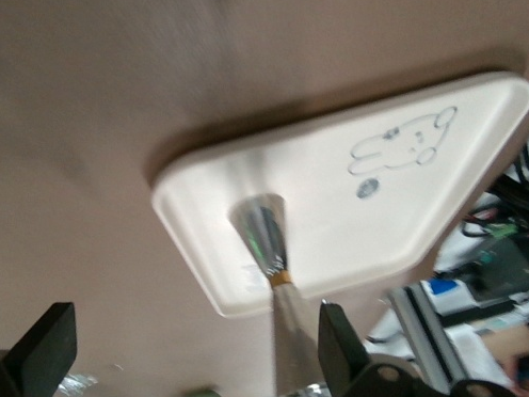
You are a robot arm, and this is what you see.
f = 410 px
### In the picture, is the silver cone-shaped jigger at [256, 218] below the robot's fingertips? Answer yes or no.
No.

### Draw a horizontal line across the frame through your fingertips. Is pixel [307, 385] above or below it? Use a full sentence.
In the frame, pixel [307, 385] is below the fingertips.

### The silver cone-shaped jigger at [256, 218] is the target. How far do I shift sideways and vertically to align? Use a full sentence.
The lateral and vertical move bringing the gripper in line with the silver cone-shaped jigger is 3.2 cm right and 2.2 cm up.

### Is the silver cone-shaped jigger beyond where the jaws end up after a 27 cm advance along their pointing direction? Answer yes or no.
no

